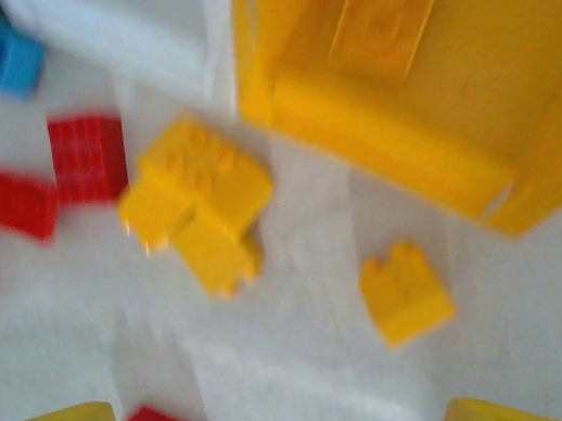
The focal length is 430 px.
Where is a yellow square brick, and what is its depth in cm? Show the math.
Location: (379, 32)
Edges: (339, 20), (418, 44)
Span in pixels = √((418 − 339)² + (44 − 20)²) = 83 px
Real span ≈ 3.1 cm
Depth = focal length × real span / span in pixels = 430 × 3.1 / 83 = 16.1 cm
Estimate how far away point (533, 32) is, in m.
0.17
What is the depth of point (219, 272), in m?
0.21
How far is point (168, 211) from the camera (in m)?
0.21
